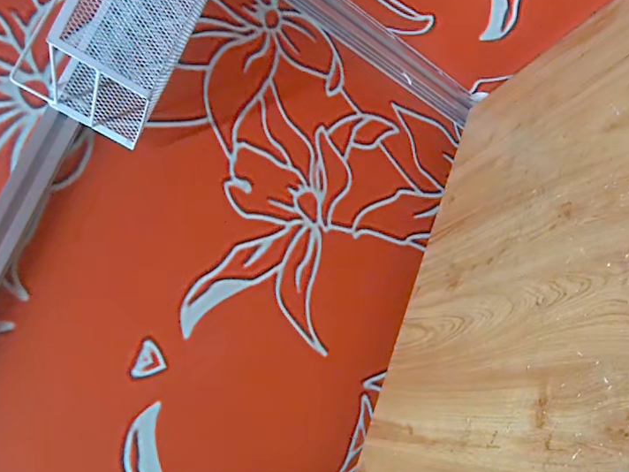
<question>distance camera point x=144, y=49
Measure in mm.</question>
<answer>640 millimeters.</answer>
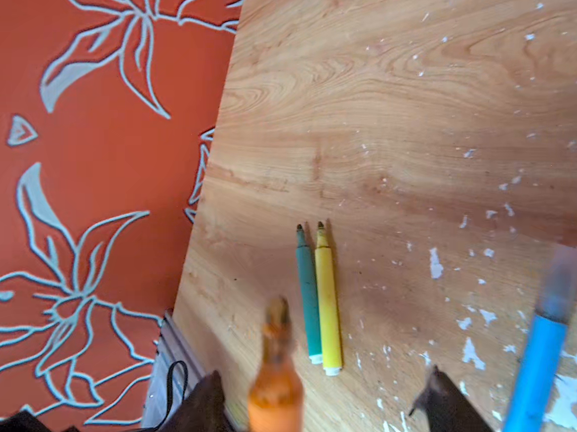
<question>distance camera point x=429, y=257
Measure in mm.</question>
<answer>231 millimeters.</answer>
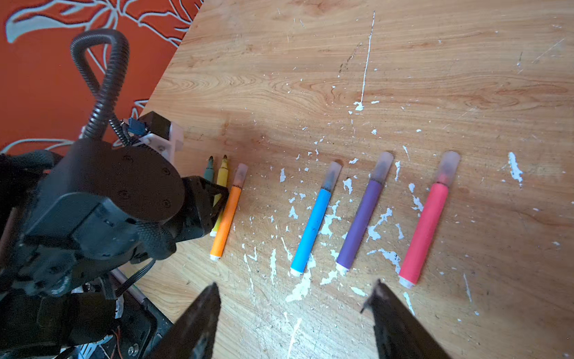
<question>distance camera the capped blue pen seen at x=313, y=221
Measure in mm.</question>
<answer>275 millimeters.</answer>
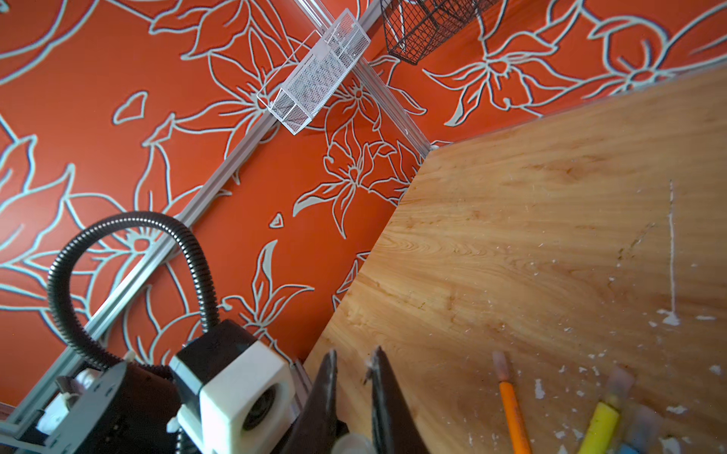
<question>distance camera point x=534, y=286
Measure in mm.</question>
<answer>356 millimeters.</answer>
